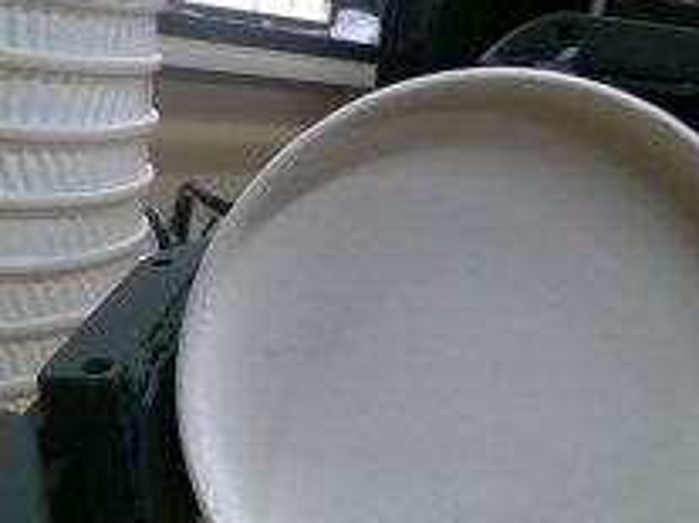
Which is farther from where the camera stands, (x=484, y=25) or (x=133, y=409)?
(x=484, y=25)

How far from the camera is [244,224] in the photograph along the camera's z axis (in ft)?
0.275

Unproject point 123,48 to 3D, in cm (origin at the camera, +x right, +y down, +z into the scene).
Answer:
(-5.4, -5.1, 18.0)

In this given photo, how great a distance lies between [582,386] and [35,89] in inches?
5.42

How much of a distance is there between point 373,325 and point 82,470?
1.34 inches

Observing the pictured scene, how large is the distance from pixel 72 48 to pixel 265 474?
123mm

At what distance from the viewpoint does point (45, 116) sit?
0.168 metres

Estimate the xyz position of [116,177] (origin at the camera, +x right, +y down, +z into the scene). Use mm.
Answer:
(-58, -21, 189)

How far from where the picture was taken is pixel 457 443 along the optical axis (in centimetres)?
8.1

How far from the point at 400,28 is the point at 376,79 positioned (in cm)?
12.7

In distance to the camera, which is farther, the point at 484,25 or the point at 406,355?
the point at 484,25

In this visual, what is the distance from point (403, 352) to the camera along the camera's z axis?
3.26 inches

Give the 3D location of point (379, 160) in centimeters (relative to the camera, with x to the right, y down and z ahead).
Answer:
(0.4, -1.2, 8.4)

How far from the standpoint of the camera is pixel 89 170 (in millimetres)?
180

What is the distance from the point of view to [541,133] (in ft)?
0.269

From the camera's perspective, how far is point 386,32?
160.2 centimetres

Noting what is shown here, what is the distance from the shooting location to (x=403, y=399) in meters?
0.082

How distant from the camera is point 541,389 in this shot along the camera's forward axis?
81 millimetres

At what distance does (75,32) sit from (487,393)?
0.132 m

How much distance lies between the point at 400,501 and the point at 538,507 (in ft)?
0.050
